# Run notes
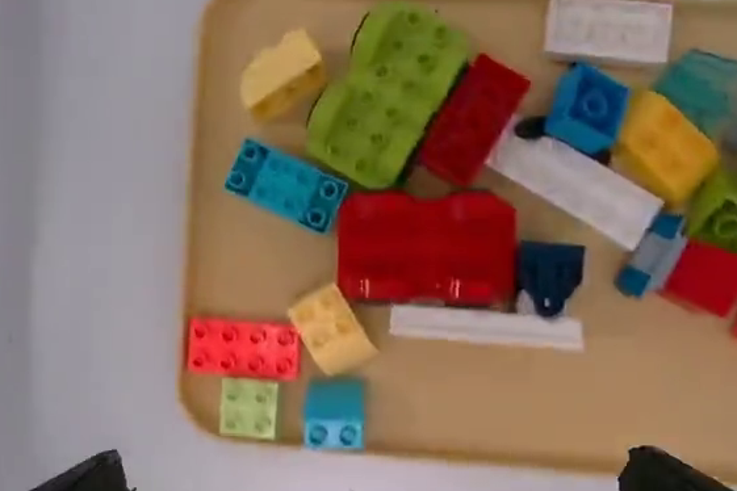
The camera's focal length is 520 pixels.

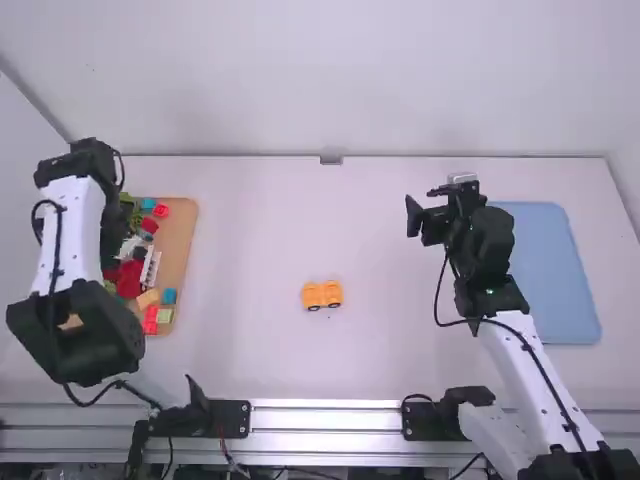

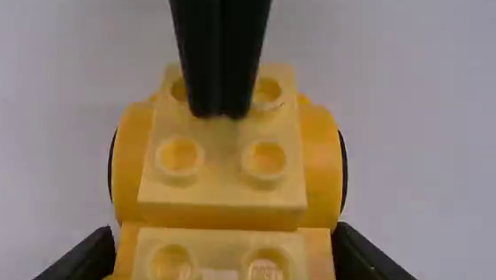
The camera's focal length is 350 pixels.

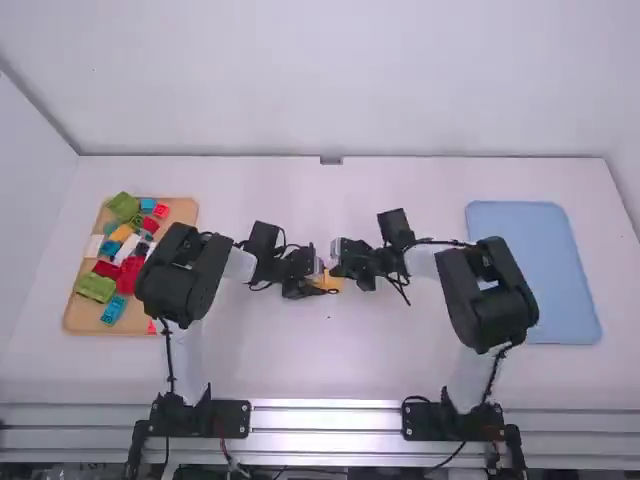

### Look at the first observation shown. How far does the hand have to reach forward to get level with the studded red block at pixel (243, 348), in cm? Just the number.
18.0

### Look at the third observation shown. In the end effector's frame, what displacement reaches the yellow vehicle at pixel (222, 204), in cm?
left 0.0, up 3.1 and back 2.0

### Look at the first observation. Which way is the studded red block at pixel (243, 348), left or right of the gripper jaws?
left

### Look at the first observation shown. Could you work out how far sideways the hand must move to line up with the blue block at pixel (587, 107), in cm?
right 10.9

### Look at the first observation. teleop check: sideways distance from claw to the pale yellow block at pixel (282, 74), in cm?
left 5.0

